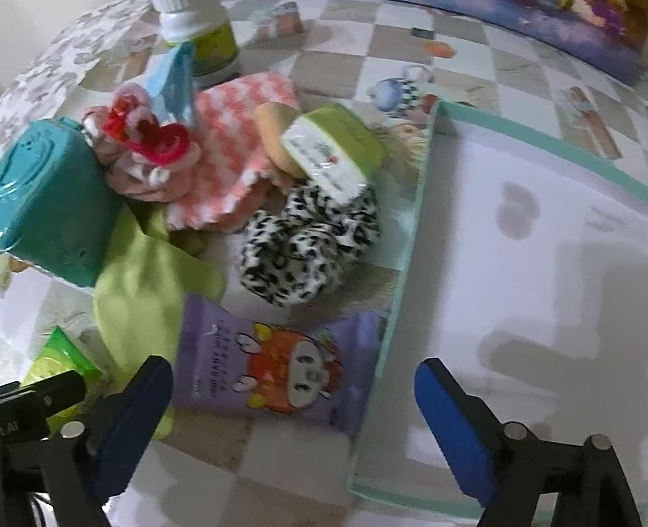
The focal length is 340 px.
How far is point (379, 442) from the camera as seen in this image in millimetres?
155

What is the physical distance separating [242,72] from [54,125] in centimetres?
18.2

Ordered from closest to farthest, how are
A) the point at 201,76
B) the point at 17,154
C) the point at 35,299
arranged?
the point at 17,154
the point at 35,299
the point at 201,76

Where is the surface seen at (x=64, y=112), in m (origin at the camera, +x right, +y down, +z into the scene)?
(-0.274, -0.166, 0.259)

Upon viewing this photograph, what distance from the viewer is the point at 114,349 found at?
0.175 metres

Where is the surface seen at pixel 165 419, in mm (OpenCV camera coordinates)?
(-88, 89, 162)

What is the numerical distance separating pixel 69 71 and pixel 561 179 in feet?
1.943

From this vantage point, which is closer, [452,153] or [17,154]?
[17,154]

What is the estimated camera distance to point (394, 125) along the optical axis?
0.773 ft

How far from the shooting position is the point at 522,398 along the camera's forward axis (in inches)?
6.20

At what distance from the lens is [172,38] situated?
0.696ft

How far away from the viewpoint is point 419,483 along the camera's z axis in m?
0.145

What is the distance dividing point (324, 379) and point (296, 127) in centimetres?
12.2

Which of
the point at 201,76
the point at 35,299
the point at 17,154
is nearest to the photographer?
the point at 17,154

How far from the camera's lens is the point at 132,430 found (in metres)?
0.071

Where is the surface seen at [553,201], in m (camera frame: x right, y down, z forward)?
(0.167, -0.044, 0.203)

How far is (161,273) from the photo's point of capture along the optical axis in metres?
0.179

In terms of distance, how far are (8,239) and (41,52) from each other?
60.2 cm

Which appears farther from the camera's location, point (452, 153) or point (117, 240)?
point (452, 153)

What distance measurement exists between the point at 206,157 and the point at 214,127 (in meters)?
0.023

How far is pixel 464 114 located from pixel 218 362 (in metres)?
0.217

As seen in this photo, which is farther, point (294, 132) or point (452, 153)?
point (452, 153)

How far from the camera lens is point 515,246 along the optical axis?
0.629 feet
